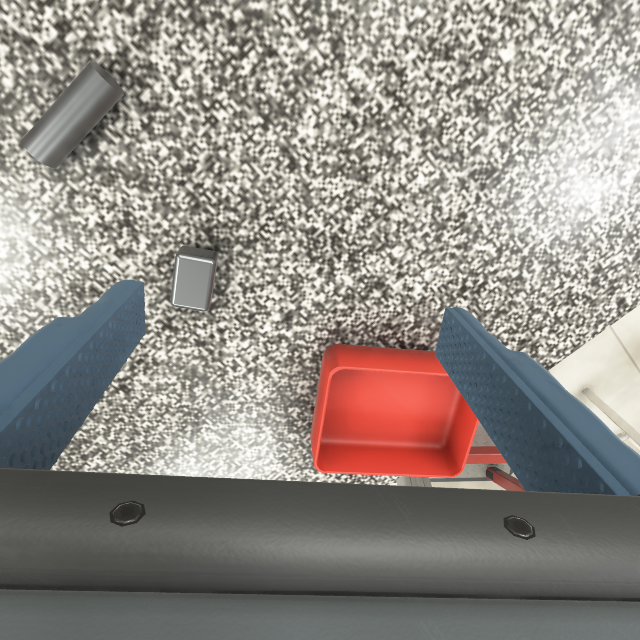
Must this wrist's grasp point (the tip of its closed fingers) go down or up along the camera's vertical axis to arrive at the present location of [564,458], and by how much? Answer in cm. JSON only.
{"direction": "down", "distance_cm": 3.5}

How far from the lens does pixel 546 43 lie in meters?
0.338

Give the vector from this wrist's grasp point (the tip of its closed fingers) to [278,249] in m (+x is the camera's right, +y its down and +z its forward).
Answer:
(-0.023, -0.056, 0.172)

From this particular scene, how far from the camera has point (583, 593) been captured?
0.064m

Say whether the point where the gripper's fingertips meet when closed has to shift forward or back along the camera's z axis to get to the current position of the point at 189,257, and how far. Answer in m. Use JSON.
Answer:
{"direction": "forward", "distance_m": 0.142}

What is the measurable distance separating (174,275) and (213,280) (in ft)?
0.094

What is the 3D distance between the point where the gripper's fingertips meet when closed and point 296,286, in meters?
0.189

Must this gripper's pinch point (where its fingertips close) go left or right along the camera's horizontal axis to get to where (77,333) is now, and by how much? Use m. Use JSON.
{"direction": "left", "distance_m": 0.063}

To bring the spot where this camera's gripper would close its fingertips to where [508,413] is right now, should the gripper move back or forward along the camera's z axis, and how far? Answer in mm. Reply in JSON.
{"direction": "back", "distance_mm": 61}

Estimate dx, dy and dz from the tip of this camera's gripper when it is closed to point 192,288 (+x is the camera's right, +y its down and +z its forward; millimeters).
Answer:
(-86, -24, 151)

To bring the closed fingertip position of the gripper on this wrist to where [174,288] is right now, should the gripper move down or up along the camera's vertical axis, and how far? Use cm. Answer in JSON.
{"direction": "up", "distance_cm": 2.4}

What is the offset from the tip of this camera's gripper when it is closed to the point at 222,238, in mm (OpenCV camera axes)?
(-66, -64, 164)

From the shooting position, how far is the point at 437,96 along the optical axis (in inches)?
13.59

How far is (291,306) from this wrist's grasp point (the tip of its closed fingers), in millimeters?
194

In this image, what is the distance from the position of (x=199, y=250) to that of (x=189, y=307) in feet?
0.146

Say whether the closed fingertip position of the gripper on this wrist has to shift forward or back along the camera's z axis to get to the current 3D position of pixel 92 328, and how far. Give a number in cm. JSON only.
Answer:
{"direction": "back", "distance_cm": 5.9}

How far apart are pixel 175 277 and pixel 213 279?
28mm

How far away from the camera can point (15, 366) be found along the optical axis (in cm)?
12.1

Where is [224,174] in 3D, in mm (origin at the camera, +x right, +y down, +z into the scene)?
(-71, -108, 353)

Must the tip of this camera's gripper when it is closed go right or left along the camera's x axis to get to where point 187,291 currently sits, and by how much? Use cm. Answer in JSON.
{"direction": "left", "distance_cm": 9.0}
